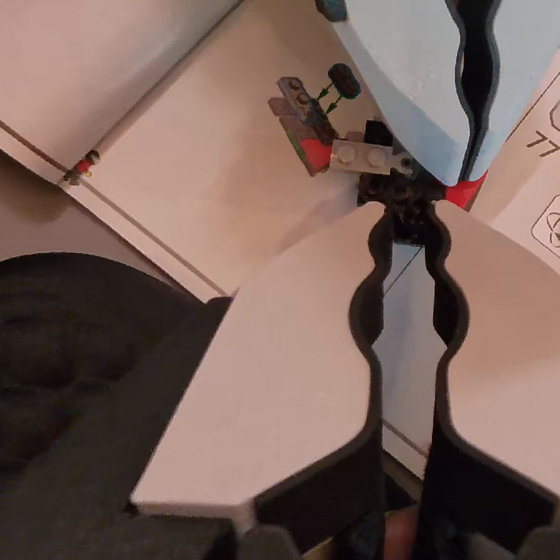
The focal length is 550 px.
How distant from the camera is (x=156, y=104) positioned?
0.556 feet

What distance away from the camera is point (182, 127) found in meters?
0.167

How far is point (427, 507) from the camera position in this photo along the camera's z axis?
0.462 feet

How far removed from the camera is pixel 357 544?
132 millimetres

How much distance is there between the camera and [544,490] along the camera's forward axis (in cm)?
6.0

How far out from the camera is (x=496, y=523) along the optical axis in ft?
0.228
